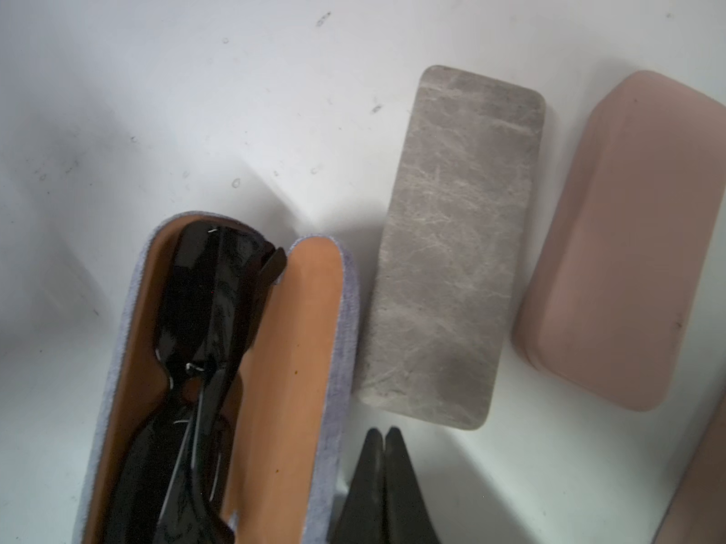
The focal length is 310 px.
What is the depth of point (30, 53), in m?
0.174
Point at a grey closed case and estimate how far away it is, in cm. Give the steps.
Pixel: (452, 244)
Edges: (418, 419), (487, 77)
Apparent span = √((487 - 418)² + (419 - 77)²) = 349 px
Real span ≈ 15.8 cm
Depth = focal length × real span / apparent span = 310 × 15.8 / 349 = 14.0 cm
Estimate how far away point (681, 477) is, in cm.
17.3
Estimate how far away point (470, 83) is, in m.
0.152
